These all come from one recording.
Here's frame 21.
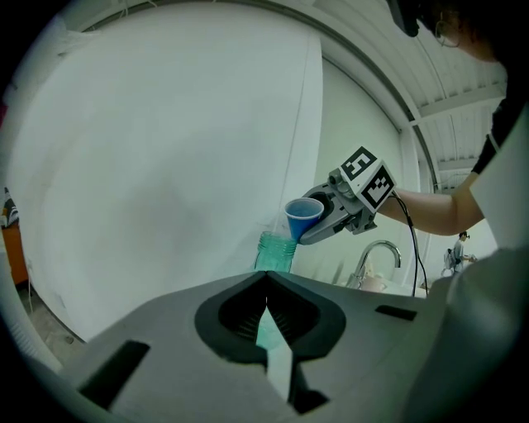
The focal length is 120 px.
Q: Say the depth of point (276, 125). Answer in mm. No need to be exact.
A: 316 millimeters
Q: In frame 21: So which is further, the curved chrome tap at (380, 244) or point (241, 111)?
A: The curved chrome tap at (380, 244)
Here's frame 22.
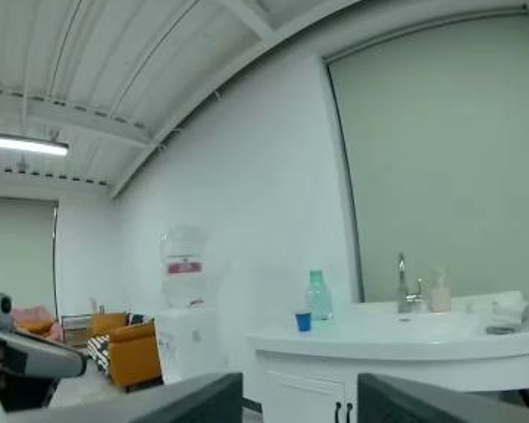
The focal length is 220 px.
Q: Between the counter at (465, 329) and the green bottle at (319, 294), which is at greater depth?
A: The green bottle
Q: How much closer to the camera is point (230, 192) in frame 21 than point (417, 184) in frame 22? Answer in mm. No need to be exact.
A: 718 millimeters
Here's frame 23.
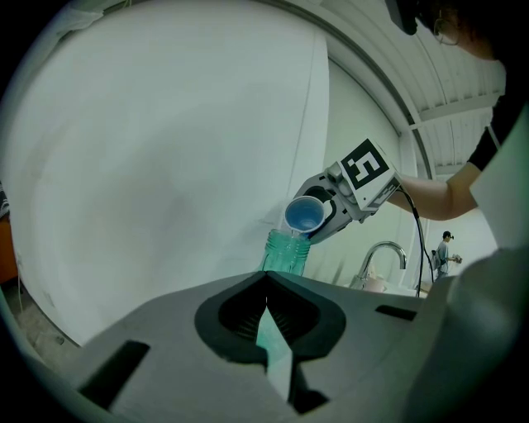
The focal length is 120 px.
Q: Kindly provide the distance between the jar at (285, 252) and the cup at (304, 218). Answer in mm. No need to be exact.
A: 105 millimeters
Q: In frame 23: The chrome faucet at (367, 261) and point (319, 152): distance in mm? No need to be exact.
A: 412 millimeters
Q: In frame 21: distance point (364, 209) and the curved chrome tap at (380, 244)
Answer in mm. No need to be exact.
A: 324 millimeters
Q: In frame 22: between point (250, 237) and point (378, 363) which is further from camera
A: Point (250, 237)
